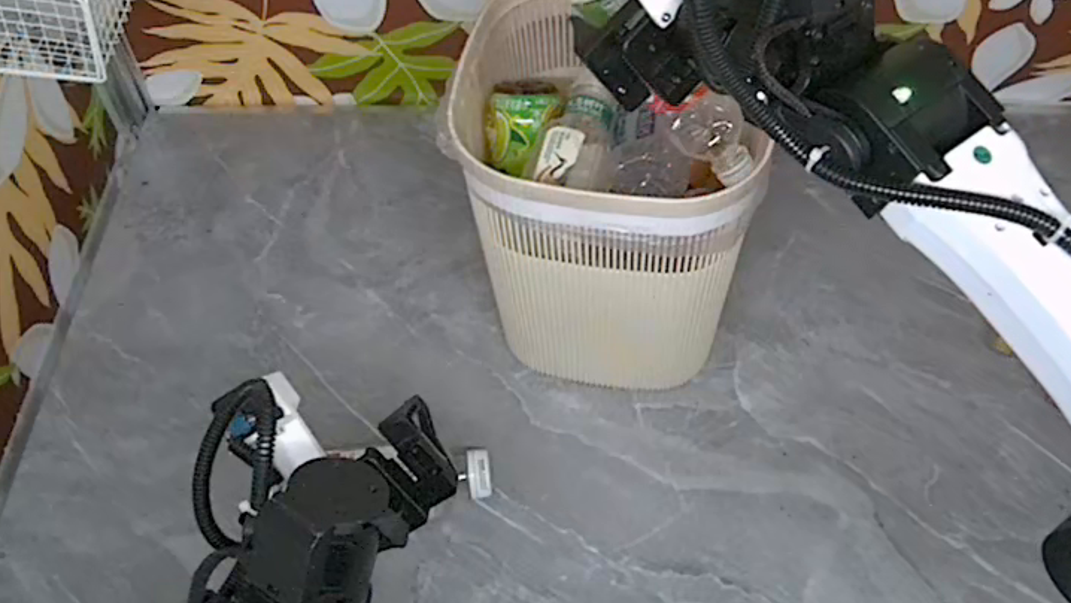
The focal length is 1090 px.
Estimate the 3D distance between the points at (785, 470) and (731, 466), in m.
0.047
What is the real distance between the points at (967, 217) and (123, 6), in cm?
67.0
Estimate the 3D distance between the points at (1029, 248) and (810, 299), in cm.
55.7
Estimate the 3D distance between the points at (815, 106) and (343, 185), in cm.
73.0
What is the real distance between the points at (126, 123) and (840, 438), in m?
0.856
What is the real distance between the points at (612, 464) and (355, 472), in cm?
37.4
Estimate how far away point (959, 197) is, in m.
0.514
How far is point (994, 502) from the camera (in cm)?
94.0
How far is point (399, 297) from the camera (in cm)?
107.6
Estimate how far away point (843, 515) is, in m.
0.932
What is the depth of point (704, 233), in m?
0.805
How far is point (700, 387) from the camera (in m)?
1.006
